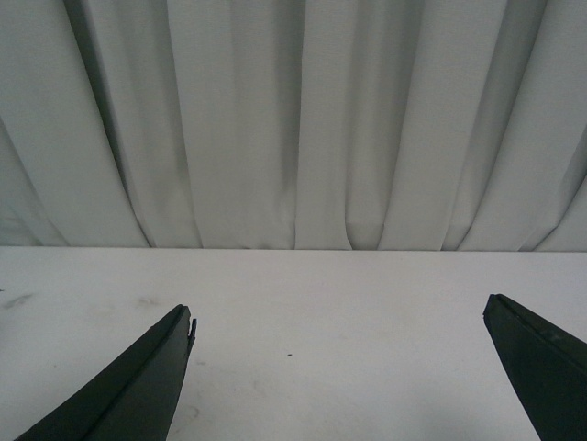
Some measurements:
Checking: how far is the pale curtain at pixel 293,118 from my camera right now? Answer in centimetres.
45.4

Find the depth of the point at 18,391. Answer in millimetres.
375

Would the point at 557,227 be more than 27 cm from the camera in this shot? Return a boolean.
True

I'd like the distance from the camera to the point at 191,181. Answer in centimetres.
48.7

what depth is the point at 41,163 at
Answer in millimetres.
484

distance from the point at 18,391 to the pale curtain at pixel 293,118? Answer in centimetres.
42.4

